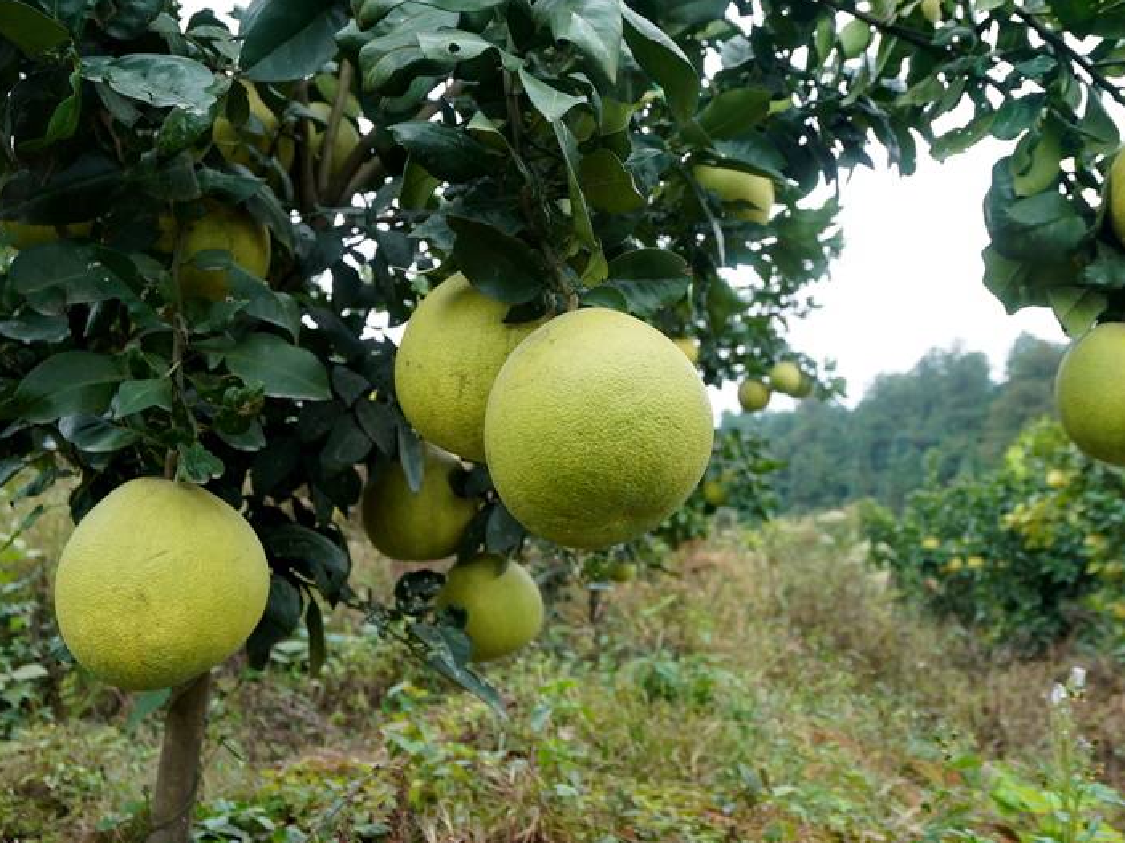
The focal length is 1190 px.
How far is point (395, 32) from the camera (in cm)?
67.4
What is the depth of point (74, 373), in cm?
95.4
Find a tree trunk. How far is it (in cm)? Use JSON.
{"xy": [178, 774], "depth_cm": 138.8}
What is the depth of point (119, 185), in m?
0.96
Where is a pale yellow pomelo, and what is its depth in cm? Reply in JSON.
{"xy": [596, 431], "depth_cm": 68.5}
